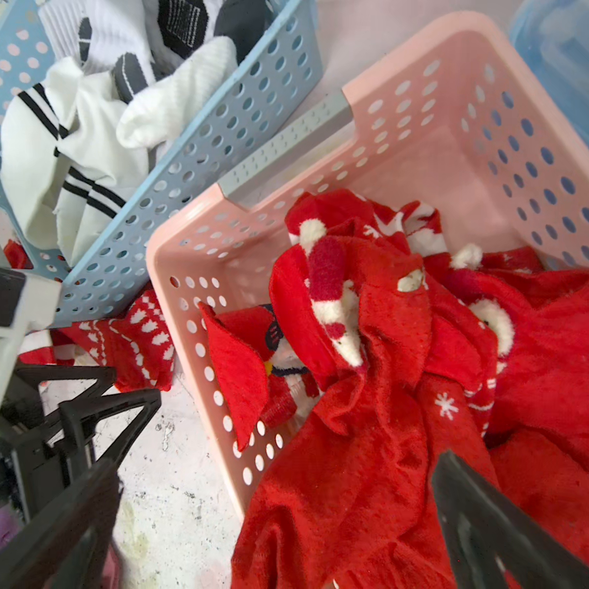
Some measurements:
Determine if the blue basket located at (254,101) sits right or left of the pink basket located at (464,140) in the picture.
Left
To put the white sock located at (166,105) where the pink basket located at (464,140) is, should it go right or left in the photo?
Right
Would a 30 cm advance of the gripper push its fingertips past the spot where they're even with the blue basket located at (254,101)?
Yes
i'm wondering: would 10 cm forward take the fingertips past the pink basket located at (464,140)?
No
